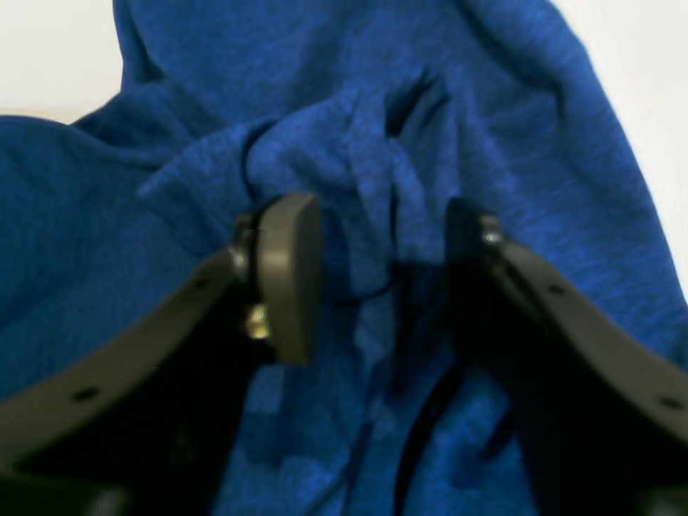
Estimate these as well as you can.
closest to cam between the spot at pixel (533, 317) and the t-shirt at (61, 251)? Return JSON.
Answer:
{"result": "spot at pixel (533, 317)"}
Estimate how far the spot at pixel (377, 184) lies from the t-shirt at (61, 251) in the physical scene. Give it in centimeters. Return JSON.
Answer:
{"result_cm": 13.2}
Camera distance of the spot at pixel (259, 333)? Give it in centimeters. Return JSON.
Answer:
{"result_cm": 9.3}
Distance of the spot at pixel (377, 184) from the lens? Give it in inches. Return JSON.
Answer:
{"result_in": 4.6}
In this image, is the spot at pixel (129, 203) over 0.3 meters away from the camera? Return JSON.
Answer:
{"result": false}
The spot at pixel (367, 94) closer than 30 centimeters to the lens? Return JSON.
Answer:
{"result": true}
